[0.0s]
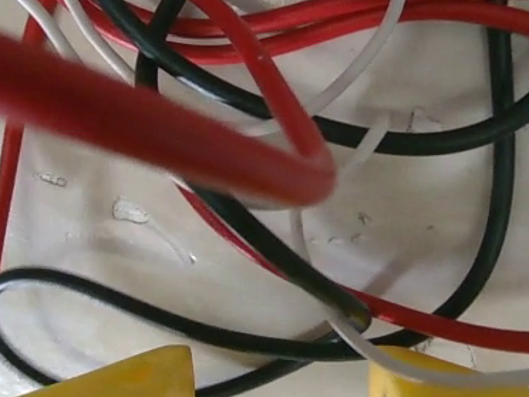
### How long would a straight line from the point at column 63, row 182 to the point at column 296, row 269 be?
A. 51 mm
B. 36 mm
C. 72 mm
A

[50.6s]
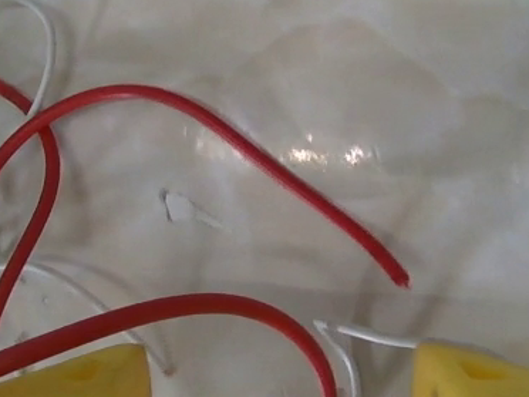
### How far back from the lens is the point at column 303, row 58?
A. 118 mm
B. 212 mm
A

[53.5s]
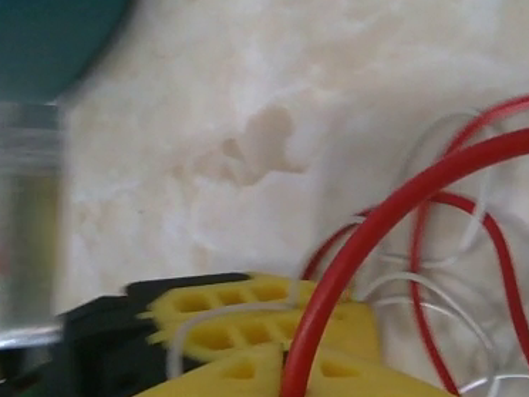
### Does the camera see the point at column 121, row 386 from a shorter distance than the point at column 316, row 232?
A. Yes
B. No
A

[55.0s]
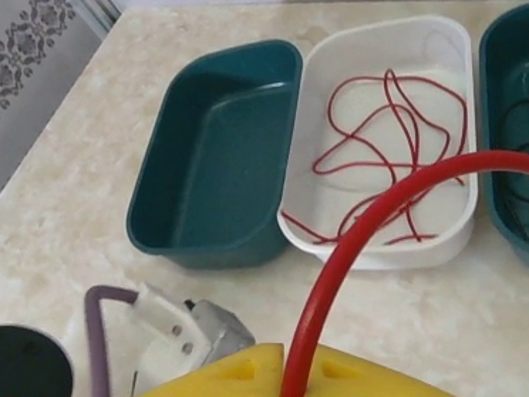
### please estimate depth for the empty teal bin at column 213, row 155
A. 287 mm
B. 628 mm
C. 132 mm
B

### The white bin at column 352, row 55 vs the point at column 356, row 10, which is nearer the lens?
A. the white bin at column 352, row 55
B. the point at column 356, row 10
A

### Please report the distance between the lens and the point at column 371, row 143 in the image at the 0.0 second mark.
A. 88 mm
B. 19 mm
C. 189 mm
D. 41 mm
A

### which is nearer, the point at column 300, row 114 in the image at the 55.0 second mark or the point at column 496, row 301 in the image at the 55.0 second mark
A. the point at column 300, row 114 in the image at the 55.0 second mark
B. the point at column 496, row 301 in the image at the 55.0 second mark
B

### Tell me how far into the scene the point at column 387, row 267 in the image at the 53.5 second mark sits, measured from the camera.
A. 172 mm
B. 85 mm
A

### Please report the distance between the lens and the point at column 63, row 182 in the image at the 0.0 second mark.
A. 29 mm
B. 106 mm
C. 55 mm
B

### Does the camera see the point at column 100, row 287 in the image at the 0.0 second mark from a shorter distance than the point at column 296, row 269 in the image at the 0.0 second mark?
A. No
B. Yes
A

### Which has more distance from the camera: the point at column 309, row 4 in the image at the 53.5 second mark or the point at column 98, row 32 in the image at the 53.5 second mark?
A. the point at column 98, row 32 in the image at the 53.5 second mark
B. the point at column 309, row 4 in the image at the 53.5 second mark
A

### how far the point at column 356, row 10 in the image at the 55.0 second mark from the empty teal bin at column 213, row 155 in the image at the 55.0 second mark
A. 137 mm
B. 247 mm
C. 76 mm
B

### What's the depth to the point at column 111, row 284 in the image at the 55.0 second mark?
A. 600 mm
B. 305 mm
A

